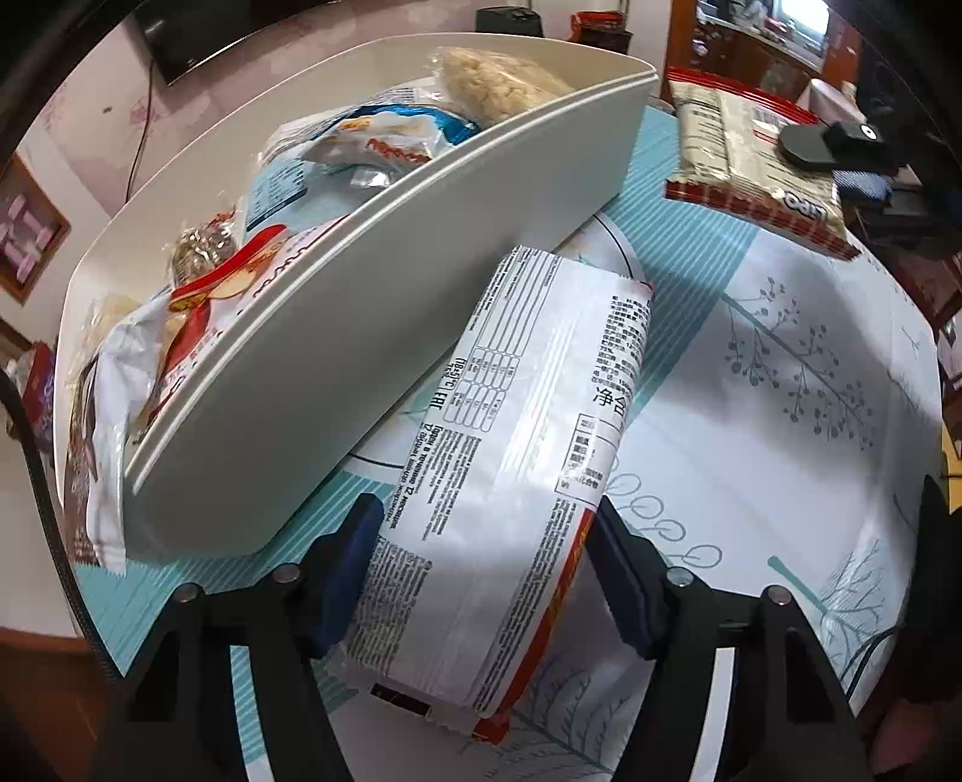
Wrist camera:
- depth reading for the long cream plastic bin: 4.2 in
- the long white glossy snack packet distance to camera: 4.0 in
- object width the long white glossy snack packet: 2.1 in
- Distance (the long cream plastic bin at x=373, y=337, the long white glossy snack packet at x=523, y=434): 2.1 in
